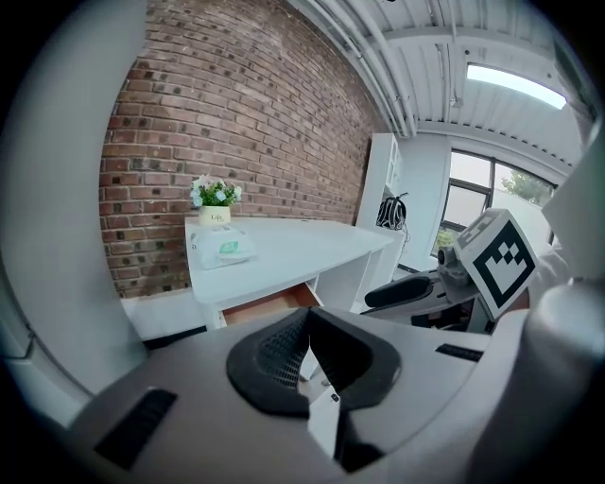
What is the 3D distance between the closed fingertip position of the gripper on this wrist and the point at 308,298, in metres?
0.393

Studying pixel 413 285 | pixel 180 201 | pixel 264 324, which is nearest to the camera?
pixel 264 324

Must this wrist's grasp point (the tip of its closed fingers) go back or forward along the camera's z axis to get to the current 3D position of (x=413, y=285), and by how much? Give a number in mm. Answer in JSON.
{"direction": "forward", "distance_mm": 59}

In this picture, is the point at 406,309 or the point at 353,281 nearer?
the point at 406,309

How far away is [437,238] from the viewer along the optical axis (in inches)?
82.86

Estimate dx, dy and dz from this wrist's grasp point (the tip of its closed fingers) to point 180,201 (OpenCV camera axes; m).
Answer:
(-0.567, -0.228, 0.399)

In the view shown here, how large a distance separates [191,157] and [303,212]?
2.667 ft

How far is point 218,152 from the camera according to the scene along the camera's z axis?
55.9cm

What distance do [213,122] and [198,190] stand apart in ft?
1.283

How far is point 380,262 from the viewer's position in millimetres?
1565

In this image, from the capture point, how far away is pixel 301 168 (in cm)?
94.9

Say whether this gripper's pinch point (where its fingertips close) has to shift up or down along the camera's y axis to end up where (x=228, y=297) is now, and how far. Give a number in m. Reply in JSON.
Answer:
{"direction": "down", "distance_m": 0.029}

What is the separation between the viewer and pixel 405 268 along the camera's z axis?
2397mm

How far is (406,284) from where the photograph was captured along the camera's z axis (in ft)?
0.579

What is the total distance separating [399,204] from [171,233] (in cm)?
209.2

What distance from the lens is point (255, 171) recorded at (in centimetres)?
72.9

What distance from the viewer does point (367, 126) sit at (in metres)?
1.403

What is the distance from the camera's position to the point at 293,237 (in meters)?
0.535

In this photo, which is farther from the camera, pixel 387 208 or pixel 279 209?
pixel 387 208

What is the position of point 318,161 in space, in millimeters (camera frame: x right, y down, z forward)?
(107, -630, 1041)

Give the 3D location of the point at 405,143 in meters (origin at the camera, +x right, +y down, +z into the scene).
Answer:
(1.945, -1.890, 2.102)

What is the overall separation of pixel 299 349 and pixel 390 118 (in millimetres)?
3007

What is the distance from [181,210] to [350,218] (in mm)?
1652

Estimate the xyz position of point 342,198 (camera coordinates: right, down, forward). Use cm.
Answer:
(40.5, -45.4, 145.6)

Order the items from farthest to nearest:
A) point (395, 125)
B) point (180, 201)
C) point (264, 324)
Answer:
point (395, 125), point (180, 201), point (264, 324)

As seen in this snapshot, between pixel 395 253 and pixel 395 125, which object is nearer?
pixel 395 253

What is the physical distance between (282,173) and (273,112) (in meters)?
0.382
